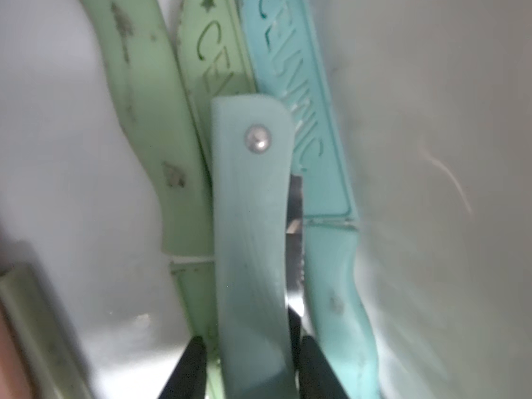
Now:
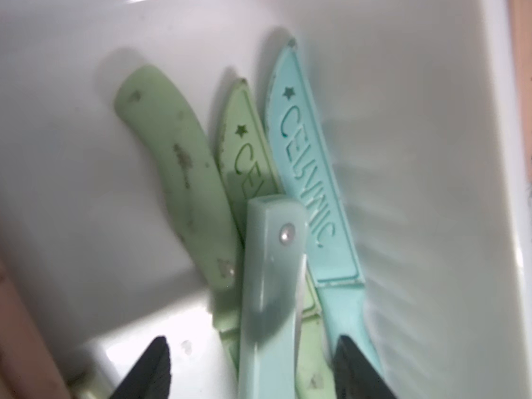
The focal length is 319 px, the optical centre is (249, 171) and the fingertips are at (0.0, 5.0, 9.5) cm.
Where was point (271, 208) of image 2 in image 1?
[234, 102]
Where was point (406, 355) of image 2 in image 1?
[415, 341]
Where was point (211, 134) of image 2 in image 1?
[174, 11]
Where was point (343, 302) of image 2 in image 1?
[329, 246]
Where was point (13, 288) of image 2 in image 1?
out of view
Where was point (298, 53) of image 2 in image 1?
out of view
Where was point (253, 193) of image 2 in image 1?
[219, 87]
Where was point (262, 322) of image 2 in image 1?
[228, 249]
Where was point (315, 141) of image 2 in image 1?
[301, 25]
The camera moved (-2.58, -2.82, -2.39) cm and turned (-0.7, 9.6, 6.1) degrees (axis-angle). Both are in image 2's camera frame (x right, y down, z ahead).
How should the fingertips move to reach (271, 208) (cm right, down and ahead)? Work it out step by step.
Same point in image 1: (234, 102)
Lens distortion: small
With the camera's turn undone = (234, 102) rotated by (0.7, -9.6, -6.1) degrees = (172, 101)
Disparity in y = 101 - 208 = -107 px
Pixels from centre = 101 - 171 = -70 px
Depth = (focal length * move down - pixels from centre * move ahead) / disparity = (319 * (-2.82) - (-70) * (-2.39)) / (-107) = (-899.58 - 167.3) / (-107) = -1066.88 / (-107) = 10.0 cm
Right of the camera = (x - centre x) * depth / focal length = (271 - 249) * 10.0 / 319 = 0.7 cm
Down from the camera = (y - centre y) * depth / focal length = (208 - 171) * 10.0 / 319 = 1.2 cm
From the fingertips = (right, down, depth) - fingertips = (0.7, 1.2, 10.0) - (0.0, 5.0, 9.5) = (0.7, -3.8, 0.5) cm
Would closing now pinch that exact spot? no
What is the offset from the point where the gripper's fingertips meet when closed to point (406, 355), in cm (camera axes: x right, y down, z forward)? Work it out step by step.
Same point in image 1: (415, 341)
Lens distortion: small
With the camera's turn undone = (415, 341) rotated by (0.7, -9.6, -6.1) degrees = (366, 310)
Disparity in y = 310 - 355 = -45 px
Pixels from centre = 310 - 171 = 139 px
Depth = (focal length * move down - pixels from centre * move ahead) / disparity = (319 * (-2.82) - 139 * (-2.39)) / (-45) = (-899.58 - (-332.21)) / (-45) = -567.37 / (-45) = 12.6 cm
Right of the camera ~ 6.2 cm
Down from the camera ~ 6.8 cm
From the fingertips = (right, down, depth) - fingertips = (6.2, 6.8, 12.6) - (0.0, 5.0, 9.5) = (6.2, 1.8, 3.1) cm
Would closing now pinch that exact spot? no
